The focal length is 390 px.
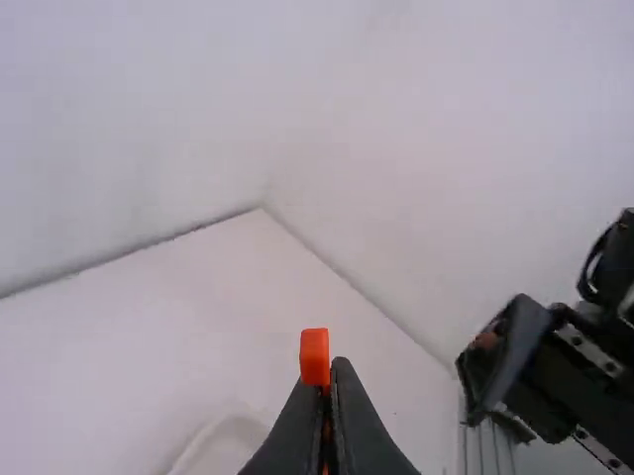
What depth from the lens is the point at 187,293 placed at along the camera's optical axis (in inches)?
24.93

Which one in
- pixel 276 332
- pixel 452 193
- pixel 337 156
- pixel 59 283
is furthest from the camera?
pixel 337 156

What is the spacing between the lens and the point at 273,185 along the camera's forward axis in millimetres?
1012

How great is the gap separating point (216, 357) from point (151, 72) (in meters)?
0.387

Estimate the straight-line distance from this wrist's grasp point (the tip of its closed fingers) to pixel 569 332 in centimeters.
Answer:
18.9

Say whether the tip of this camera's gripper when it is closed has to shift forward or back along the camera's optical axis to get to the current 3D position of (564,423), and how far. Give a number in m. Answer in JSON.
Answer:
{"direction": "forward", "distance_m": 0.124}

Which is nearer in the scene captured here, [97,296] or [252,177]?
[97,296]

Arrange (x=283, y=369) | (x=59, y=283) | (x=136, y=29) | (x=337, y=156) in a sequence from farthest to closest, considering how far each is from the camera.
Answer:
(x=337, y=156), (x=283, y=369), (x=59, y=283), (x=136, y=29)

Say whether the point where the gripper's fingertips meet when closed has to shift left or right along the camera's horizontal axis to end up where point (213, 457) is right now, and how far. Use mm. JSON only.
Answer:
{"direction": "left", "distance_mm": 131}

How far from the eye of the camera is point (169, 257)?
67.2 centimetres

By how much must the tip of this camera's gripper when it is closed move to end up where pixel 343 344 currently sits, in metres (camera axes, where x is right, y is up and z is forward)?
(0.035, -0.175, 0.686)

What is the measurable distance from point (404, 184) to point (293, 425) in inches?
33.92

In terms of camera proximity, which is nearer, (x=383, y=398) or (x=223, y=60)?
(x=223, y=60)

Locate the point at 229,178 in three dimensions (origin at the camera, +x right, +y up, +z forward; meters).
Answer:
(-0.193, 0.126, 0.776)

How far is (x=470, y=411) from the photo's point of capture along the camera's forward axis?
18.2 cm

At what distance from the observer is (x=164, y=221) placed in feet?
2.204

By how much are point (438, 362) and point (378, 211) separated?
40.8 centimetres

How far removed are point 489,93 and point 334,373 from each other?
841 mm

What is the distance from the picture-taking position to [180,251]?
0.703m

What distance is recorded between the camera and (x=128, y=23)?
1.202 ft

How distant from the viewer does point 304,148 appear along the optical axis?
95.8cm

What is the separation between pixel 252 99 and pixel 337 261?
1.583 ft

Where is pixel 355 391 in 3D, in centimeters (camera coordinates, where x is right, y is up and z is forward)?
(0.6, -2.9, 7.4)

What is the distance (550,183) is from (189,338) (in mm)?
739

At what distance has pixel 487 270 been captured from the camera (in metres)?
0.868

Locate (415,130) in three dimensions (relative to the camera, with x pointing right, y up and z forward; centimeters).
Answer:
(19.8, 24.5, 85.1)
